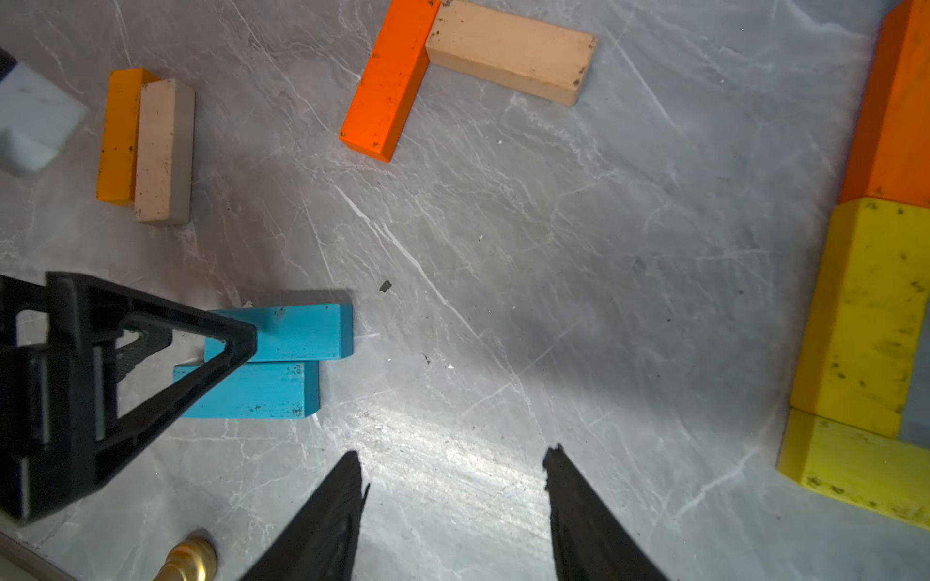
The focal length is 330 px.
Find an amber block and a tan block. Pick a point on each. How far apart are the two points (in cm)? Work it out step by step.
Amber block: at (120, 135), depth ≈ 22.1 cm
Tan block: at (163, 150), depth ≈ 21.3 cm
Gap across the image ≈ 3.9 cm
Depth gap = 22.1 − 21.3 = 0.8 cm
Total distance = √(gap across the image² + depth gap²) = √(3.9² + 0.8²) = 4.0 cm
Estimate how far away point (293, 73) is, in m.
0.216
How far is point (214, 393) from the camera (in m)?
0.192
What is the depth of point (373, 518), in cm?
18.4
